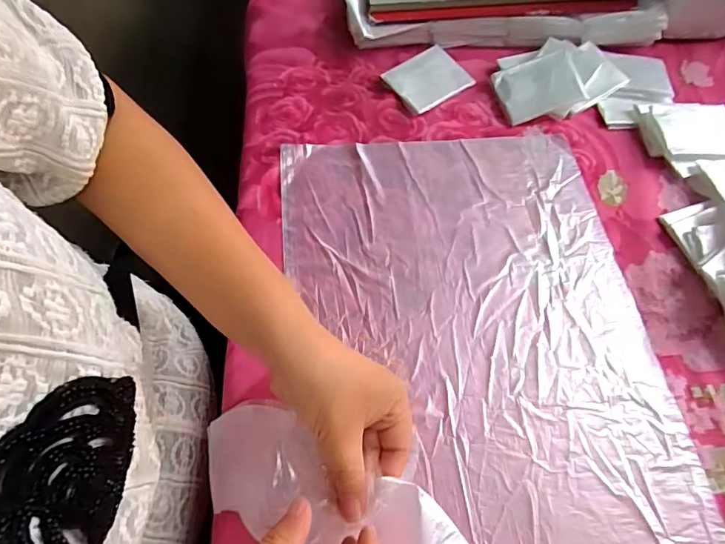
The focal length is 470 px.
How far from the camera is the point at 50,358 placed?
0.200m

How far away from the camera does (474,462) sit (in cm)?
33.6

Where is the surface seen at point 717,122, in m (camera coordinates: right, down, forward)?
(0.352, -0.148, 0.458)

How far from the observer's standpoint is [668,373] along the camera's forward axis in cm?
36.8

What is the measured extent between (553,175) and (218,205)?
324 mm

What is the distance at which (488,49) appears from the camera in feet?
1.770

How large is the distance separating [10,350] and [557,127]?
489 millimetres

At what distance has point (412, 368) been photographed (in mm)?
368

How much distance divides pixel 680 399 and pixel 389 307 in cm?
23.5

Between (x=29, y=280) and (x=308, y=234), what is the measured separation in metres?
0.245

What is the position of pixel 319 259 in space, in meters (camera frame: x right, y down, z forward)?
(-0.037, -0.011, 0.411)

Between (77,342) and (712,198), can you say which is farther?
(712,198)

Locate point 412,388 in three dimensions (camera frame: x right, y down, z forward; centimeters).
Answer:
(3.8, 8.9, 35.9)

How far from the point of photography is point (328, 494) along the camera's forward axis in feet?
0.929

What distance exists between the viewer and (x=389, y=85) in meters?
0.501

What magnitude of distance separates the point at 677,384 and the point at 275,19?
1.850ft

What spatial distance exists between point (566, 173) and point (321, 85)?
0.272 metres

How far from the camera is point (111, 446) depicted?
0.228 metres

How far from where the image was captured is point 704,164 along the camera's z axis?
445 mm

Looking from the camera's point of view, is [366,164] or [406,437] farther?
[366,164]

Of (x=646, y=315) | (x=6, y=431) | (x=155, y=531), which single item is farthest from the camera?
(x=646, y=315)

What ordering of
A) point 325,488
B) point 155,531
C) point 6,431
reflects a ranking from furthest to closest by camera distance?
point 155,531 > point 325,488 > point 6,431

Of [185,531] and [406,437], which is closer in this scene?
[406,437]
